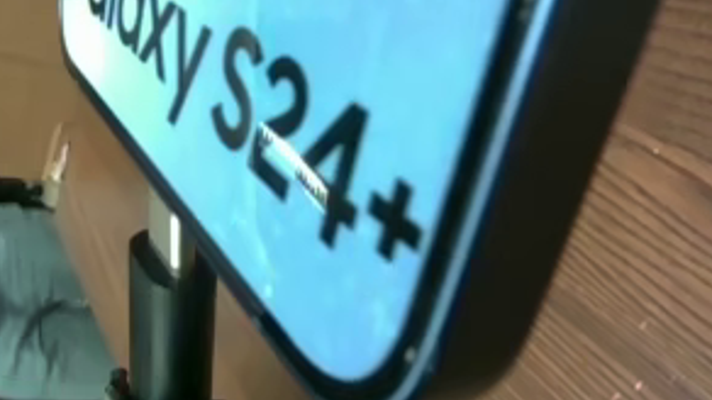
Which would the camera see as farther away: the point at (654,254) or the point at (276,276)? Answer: point at (654,254)
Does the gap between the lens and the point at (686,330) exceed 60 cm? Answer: No
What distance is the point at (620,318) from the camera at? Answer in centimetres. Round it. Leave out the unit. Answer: 33
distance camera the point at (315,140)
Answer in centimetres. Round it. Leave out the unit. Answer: 7
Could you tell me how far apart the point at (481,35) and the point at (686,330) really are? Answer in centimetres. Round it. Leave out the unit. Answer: 29
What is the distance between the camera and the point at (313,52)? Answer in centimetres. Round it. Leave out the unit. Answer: 7
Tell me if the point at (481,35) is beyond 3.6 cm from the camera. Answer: Yes
